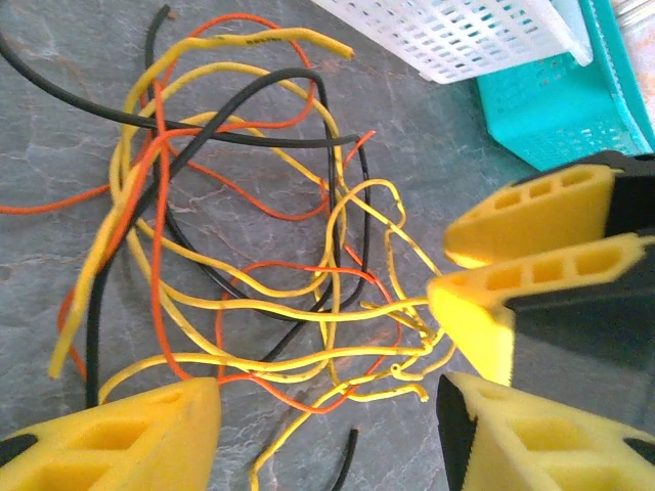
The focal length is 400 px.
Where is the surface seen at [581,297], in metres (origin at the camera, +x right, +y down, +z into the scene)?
(0.063, 0.012, 0.097)

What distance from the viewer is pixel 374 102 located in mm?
275

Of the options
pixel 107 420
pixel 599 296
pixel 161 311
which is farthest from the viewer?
pixel 161 311

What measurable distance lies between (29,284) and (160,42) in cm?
11.5

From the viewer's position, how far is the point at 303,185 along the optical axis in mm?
209

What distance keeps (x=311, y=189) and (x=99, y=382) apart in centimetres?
13.0

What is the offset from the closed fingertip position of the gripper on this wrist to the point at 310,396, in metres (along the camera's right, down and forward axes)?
(-0.006, 0.032, 0.085)

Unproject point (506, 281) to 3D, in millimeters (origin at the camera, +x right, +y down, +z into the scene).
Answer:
(56, 11, 122)

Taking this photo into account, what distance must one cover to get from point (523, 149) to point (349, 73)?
0.738 ft

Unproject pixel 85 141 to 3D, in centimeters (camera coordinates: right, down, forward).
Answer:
(-8.4, -3.7, 14.2)

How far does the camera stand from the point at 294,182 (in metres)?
0.20

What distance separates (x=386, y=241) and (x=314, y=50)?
125 mm

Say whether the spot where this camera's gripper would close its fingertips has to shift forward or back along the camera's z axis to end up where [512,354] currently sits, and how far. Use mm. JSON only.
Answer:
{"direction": "forward", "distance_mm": 19}

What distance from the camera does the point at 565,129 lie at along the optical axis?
340 millimetres

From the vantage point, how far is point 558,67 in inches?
12.53

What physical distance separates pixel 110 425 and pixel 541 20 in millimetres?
270

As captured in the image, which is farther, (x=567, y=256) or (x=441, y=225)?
(x=441, y=225)

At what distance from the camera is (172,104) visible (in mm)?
169

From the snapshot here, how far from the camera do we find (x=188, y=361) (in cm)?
14.3

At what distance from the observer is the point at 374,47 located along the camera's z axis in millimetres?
294

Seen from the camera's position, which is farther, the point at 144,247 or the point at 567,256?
the point at 144,247

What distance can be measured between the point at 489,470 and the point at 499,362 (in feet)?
0.19

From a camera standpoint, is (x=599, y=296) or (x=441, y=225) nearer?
(x=599, y=296)

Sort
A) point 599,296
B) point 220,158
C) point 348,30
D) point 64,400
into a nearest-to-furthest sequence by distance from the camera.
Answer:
point 599,296 < point 64,400 < point 220,158 < point 348,30

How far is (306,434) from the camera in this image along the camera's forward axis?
0.564 ft

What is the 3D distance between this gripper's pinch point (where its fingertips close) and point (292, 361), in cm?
6.3

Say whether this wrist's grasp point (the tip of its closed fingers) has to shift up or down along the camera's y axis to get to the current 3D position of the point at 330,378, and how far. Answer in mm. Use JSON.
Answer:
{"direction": "down", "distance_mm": 27}
